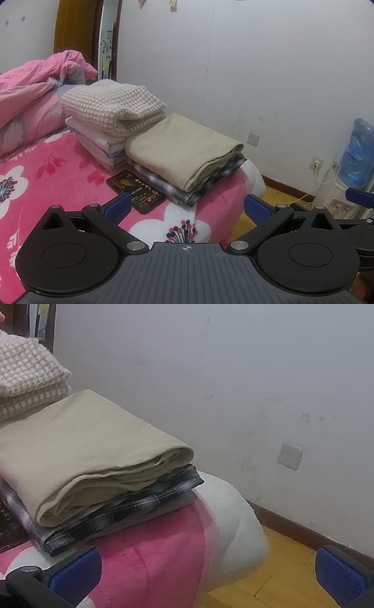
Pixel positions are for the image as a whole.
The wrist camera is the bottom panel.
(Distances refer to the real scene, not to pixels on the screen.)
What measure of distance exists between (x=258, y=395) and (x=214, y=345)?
0.266m

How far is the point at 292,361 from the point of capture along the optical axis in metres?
1.071

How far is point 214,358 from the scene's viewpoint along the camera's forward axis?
1.262 metres

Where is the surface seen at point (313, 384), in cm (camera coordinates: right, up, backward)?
(41.5, 24.1, -104.5)

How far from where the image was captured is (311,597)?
0.978 meters

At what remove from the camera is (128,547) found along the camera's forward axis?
16.88 inches

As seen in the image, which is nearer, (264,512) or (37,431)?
(37,431)

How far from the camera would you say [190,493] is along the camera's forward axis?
496 mm

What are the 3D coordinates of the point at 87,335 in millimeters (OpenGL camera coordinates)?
(-559, 669, -1738)

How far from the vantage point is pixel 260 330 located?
43.76 inches

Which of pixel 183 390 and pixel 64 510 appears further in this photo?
pixel 183 390

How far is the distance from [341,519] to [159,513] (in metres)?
0.873

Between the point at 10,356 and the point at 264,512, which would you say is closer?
the point at 10,356

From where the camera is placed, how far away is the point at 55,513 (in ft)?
1.153

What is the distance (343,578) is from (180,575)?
389 mm

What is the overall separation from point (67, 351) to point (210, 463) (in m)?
1.174

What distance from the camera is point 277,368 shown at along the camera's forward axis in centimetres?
111.1
